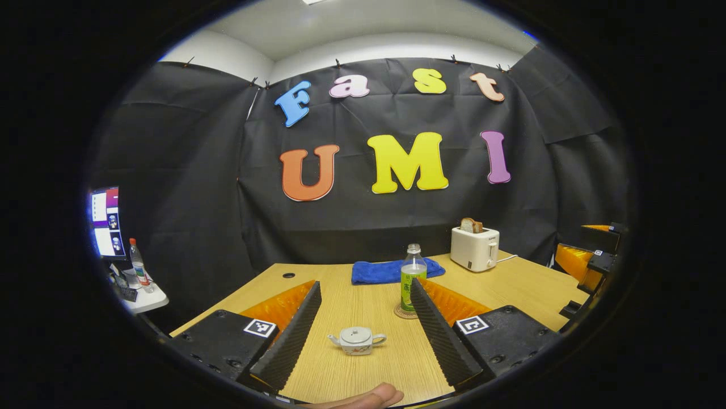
- In terms of distance to the camera, which is greater: the bottle at (409, 274) or the small teapot at (357, 340)?
- the bottle
- Which is the more faraway one, the surface at (414, 133) or the table at (351, 307)?
- the surface at (414, 133)
- Guess how far the surface at (511, 239) is from the lens. Measure in inches.
- 25.0 inches
- Which of the two, the surface at (383, 207) or the surface at (370, 321), is further from the camera?
- the surface at (383, 207)
- From the camera, how far is the surface at (371, 249), in inches?
- 29.8 inches
- Based on this photo, what's the distance between the bottle at (409, 274) and the surface at (511, 239), in inches?
- 26.4 inches
- Check whether the distance from the camera to the surface at (305, 107) is below 25 inches. (Y/N)
- N
